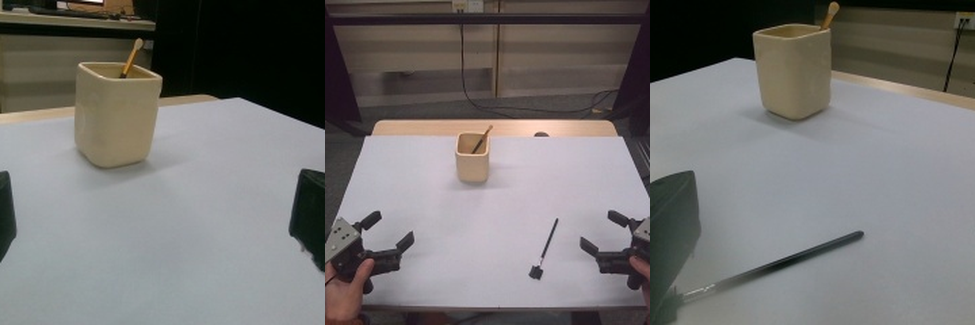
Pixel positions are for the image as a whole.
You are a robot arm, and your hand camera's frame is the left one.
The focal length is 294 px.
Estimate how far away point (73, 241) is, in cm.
24.2
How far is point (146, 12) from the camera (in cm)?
200.6
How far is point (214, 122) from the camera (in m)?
0.545
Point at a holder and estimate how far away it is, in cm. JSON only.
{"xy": [118, 114], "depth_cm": 31.3}
